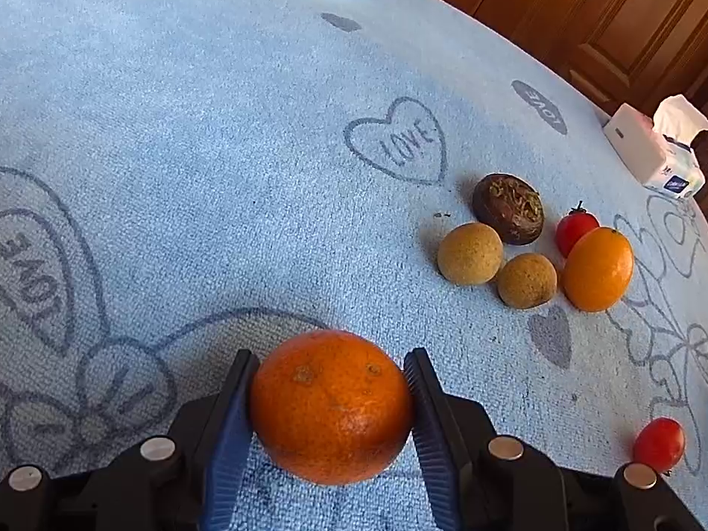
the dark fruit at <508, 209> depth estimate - 0.21 meters
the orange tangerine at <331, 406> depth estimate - 0.09 meters
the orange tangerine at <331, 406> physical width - 0.04 meters
